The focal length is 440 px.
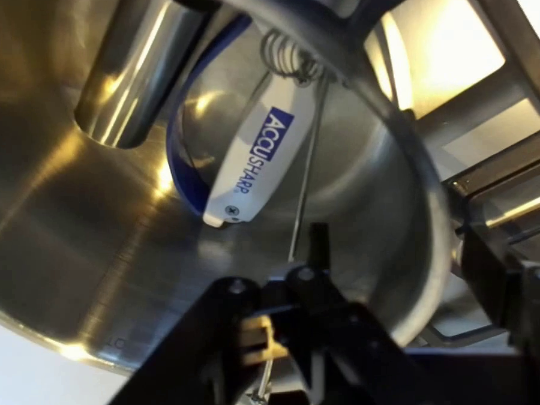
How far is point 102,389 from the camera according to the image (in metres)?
0.33

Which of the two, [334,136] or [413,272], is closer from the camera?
[413,272]

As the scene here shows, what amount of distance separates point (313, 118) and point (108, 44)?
0.09 m

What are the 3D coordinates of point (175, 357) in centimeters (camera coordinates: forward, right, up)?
(9.4, -1.9, -3.2)

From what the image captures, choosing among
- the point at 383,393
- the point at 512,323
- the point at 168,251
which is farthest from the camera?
the point at 168,251

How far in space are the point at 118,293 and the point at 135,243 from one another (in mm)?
27

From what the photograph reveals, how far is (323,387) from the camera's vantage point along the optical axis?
103mm

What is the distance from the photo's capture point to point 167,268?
0.741 ft

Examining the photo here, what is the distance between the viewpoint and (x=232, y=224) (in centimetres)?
24.5

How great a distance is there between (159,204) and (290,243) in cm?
7.1

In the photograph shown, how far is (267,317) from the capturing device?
116 mm

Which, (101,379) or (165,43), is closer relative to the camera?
(165,43)

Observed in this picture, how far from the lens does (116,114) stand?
191 millimetres

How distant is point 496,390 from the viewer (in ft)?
0.27

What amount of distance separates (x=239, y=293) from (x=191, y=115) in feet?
0.39

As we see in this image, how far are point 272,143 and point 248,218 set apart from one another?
0.05 meters

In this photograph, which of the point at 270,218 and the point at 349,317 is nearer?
the point at 349,317

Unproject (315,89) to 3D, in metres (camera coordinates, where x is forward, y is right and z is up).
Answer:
(0.181, 0.019, 0.047)

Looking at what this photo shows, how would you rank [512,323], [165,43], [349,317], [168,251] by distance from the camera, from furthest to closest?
1. [168,251]
2. [165,43]
3. [512,323]
4. [349,317]

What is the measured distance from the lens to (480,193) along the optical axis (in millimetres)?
252

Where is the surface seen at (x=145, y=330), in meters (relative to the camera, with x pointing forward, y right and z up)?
(0.204, -0.055, -0.057)

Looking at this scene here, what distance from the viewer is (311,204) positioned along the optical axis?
23.3cm

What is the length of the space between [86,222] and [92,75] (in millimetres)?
68
